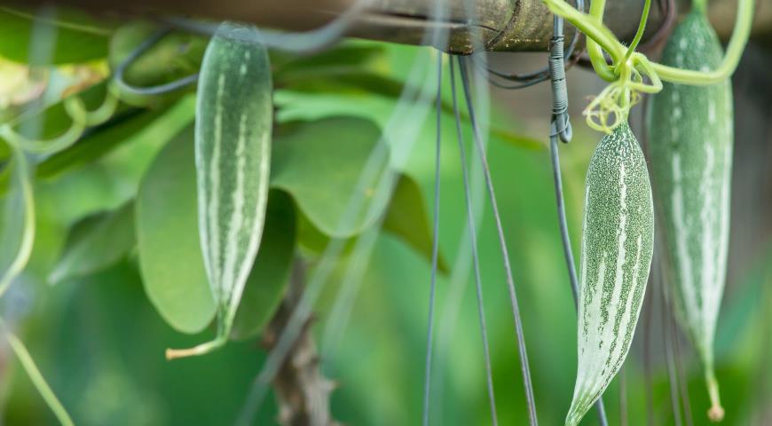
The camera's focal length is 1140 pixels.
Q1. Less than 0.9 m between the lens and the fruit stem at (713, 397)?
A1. yes

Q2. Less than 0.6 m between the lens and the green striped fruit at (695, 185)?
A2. yes

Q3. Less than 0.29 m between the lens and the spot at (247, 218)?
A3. no

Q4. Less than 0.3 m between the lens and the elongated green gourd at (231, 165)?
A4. no

